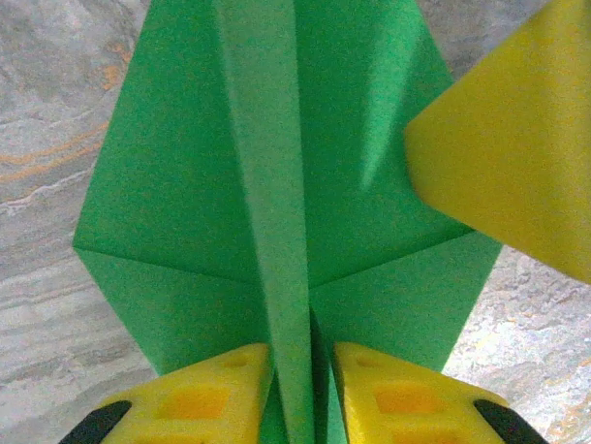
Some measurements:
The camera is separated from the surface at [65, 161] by 8 centimeters.
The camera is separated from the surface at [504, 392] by 13 centimeters.
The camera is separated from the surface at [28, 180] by 8 centimeters.
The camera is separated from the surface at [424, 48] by 9 centimeters.
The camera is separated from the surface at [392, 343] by 9 centimeters.
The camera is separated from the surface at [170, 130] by 8 centimeters.
